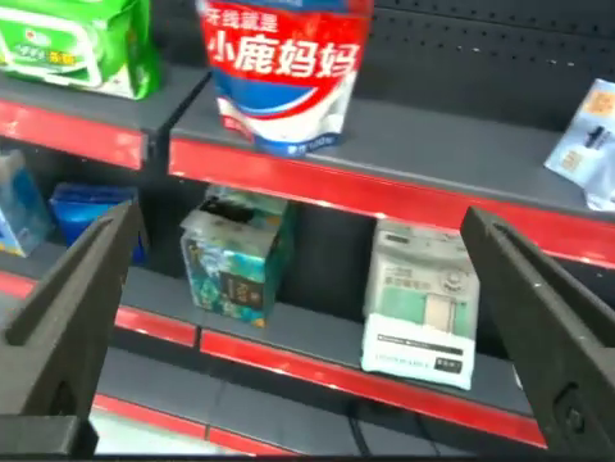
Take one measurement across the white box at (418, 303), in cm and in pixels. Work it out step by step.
Physical size ≈ 18.1 cm
Endpoints: (365, 295), (476, 312)
Size in the image = √((476 - 365)² + (312 - 295)²) = 112 px
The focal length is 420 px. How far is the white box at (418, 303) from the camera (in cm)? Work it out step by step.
Distance = focal length · physical size / size in the image = 420 · 18.1 / 112 = 67.9 cm
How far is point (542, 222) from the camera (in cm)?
39.3
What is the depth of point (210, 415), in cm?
98.9
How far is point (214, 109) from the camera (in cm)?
48.2
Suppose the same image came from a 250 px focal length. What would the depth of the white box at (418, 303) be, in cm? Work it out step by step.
Distance = focal length · physical size / size in the image = 250 · 18.1 / 112 = 40.4 cm
